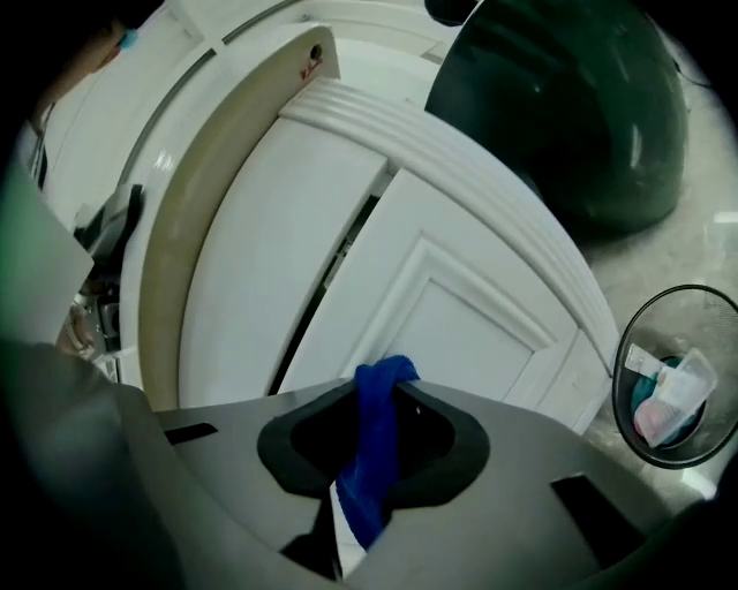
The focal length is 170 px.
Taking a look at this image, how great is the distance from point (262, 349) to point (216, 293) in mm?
56

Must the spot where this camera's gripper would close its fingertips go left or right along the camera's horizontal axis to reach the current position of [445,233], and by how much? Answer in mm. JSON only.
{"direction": "right", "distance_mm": 53}

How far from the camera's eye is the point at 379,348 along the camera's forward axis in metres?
0.106

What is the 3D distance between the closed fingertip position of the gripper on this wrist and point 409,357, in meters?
0.033

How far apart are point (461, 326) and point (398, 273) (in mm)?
57

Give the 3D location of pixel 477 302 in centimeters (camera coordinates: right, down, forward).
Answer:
(7.0, 0.6, 10.6)

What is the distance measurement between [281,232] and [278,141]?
0.076 m

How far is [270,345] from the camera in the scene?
10.6 cm

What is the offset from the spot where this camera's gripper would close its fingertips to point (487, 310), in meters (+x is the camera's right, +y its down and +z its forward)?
(0.086, -0.041, 0.001)

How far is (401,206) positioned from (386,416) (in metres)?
0.128

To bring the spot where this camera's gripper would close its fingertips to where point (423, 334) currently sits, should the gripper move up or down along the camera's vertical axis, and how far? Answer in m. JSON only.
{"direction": "up", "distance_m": 0.026}

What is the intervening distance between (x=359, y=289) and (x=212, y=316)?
116mm

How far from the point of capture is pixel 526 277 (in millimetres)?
106

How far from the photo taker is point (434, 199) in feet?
0.329

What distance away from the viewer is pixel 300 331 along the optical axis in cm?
11.0

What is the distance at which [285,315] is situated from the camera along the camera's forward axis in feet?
0.344

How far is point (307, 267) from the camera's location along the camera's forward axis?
0.103m

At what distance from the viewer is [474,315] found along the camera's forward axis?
0.356 ft

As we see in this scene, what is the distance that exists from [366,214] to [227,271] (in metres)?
0.105

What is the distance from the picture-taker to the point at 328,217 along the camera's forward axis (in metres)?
0.101

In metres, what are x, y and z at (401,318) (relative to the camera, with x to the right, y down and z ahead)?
(0.018, 0.016, 0.106)

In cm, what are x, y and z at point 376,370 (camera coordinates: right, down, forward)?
(0.2, 4.8, 10.2)
